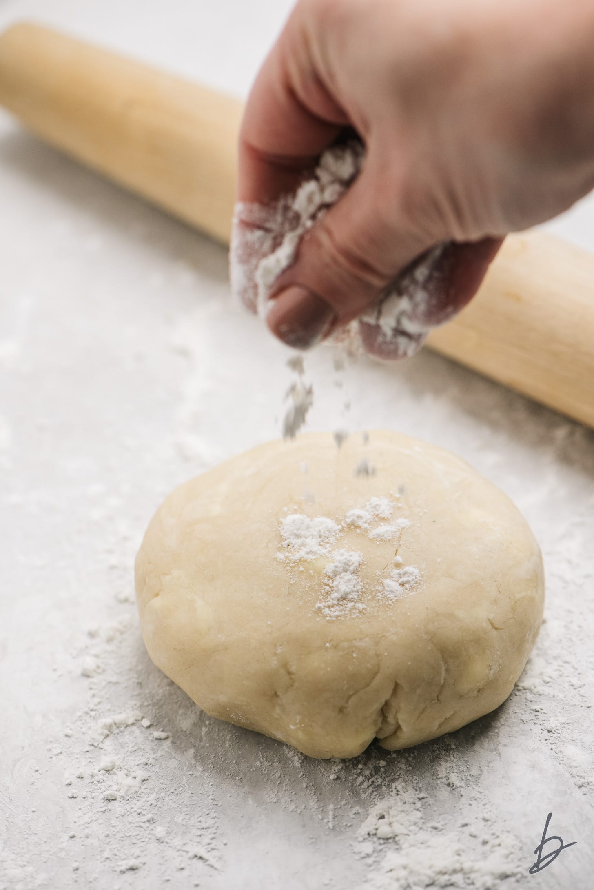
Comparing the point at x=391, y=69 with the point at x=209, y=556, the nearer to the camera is the point at x=391, y=69.
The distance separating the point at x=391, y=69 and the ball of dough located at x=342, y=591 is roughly 0.154 metres.
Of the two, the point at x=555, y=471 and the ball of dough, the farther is the point at x=555, y=471.
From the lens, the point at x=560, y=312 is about 0.462 metres away.
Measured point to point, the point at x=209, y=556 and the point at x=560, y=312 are 0.177 metres apart.
